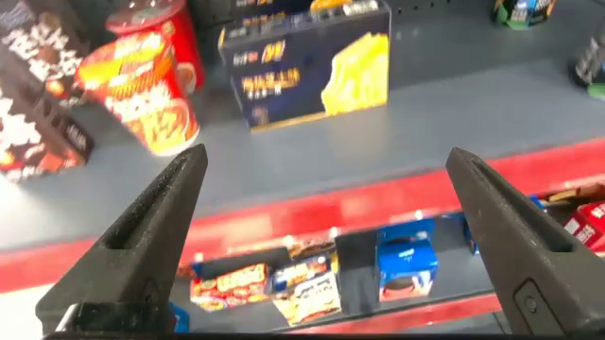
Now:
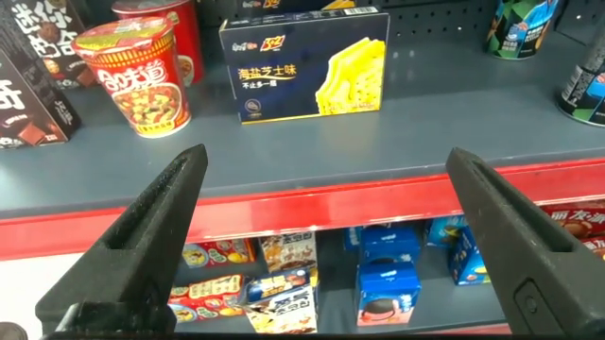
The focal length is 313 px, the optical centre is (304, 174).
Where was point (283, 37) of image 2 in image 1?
[283, 44]
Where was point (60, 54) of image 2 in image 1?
[61, 74]
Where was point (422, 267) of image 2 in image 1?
[439, 237]
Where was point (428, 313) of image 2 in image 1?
[448, 282]
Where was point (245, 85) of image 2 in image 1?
[250, 94]
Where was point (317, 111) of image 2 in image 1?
[323, 111]
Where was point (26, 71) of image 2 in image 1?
[36, 105]
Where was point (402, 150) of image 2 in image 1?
[412, 146]
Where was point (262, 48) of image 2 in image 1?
[263, 58]
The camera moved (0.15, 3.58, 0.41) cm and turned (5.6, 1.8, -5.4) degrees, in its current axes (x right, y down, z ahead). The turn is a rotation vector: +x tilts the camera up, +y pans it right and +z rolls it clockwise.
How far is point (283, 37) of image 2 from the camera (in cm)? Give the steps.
Match in image 1: (283, 44)
Lens distortion: small
With the camera's turn undone = (283, 44) rotated by (-5.6, -1.8, 5.4) degrees = (285, 77)
Disparity in y = 77 − 37 = 40 px
Pixels from centre = 77 − 174 = -97 px
Depth = (focal length × move down − pixels from centre × move ahead) ÷ disparity = (313 × 3.58 − (-97) × 0.41) ÷ 40 = (1120.54 − (-39.77)) ÷ 40 = 1160.31 ÷ 40 = 29.0 cm
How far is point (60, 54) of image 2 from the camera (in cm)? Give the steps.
Match in image 1: (61, 74)
Lens distortion: small
With the camera's turn undone = (61, 74) rotated by (-5.6, -1.8, 5.4) degrees = (62, 82)
Disparity in y = 82 − 54 = 28 px
Pixels from centre = 82 − 174 = -92 px
Depth = (focal length × move down − pixels from centre × move ahead) ÷ disparity = (313 × 3.58 − (-92) × 0.41) ÷ 28 = (1120.54 − (-37.72)) ÷ 28 = 1158.26 ÷ 28 = 41.4 cm
